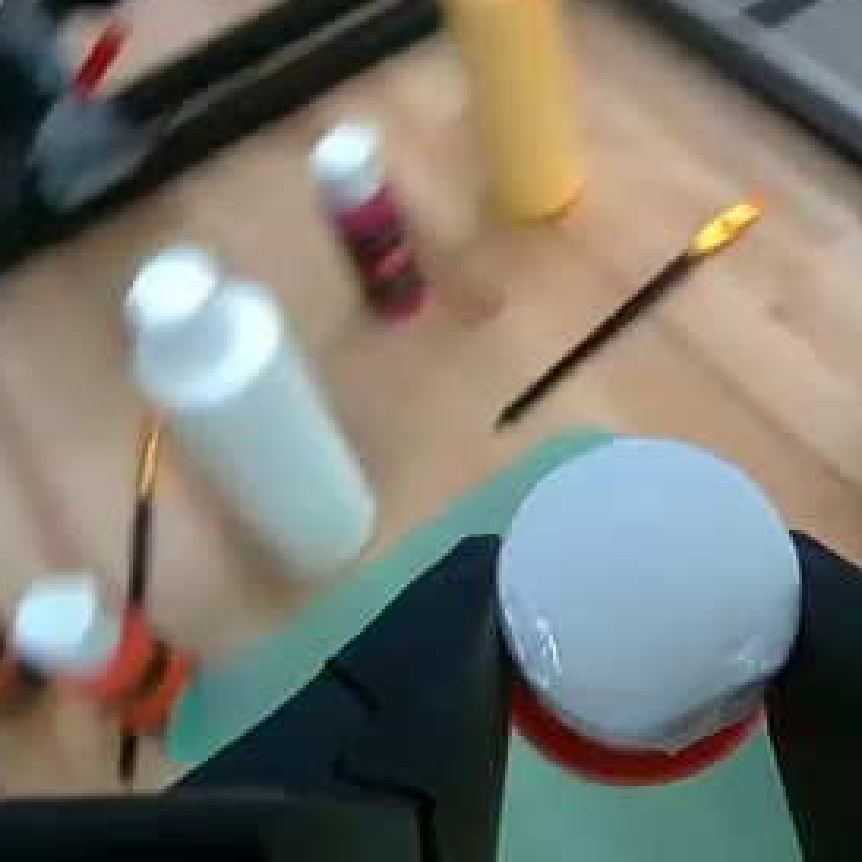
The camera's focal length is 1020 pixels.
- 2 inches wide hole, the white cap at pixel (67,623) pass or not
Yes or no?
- yes
